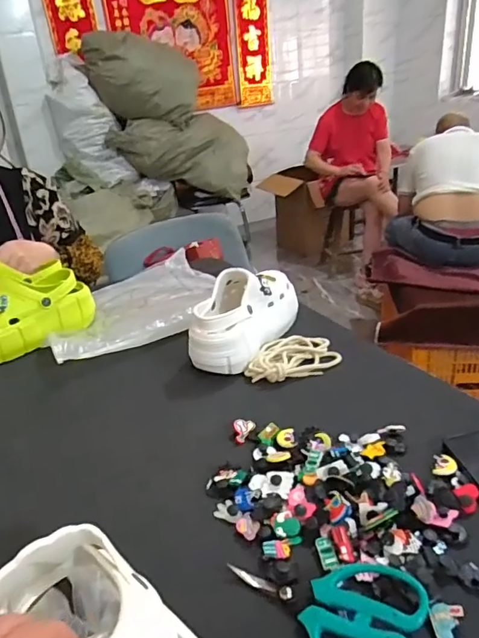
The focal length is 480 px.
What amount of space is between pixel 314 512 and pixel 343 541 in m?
0.039

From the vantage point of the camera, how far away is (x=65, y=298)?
2.729ft

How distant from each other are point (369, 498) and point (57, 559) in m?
0.271

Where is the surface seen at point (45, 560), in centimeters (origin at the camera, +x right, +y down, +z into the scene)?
(-13.6, 16.9, 33.3)

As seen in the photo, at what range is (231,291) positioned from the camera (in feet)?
2.664

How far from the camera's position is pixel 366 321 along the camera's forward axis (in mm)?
2431

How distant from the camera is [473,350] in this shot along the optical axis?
175.2cm

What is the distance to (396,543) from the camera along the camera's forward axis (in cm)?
40.4

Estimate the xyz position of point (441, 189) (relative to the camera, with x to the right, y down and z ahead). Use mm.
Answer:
(821, -528, 1933)

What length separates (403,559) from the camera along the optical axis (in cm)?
39.5

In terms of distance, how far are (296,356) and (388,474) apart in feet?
0.842

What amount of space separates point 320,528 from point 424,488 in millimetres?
112

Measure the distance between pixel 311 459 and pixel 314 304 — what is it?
86.90 inches

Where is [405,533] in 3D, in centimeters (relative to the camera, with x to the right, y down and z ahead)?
(14.4, 18.6, 41.2)

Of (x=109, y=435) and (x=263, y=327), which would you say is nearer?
(x=109, y=435)

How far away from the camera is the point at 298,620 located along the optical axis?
1.180ft

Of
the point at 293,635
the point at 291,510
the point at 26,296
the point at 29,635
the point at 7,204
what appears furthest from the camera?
the point at 7,204

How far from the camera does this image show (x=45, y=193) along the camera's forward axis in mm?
1143

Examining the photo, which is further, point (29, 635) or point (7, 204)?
point (7, 204)

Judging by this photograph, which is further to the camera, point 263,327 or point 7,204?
point 7,204

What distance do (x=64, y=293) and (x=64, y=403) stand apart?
242mm

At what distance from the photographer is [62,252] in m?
1.033

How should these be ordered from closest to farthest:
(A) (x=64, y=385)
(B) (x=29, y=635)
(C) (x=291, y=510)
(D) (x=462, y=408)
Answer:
(B) (x=29, y=635) < (C) (x=291, y=510) < (D) (x=462, y=408) < (A) (x=64, y=385)
